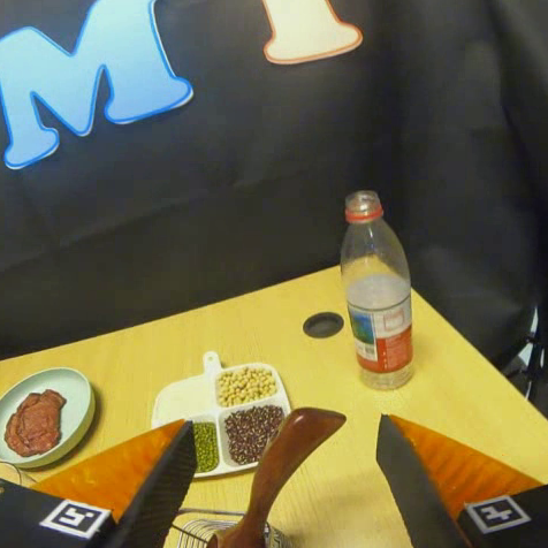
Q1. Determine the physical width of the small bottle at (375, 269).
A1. For the small bottle at (375, 269), the width is 2.0 inches.

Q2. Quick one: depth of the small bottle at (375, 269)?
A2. From where the picture was taken, the small bottle at (375, 269) is about 10.9 inches away.

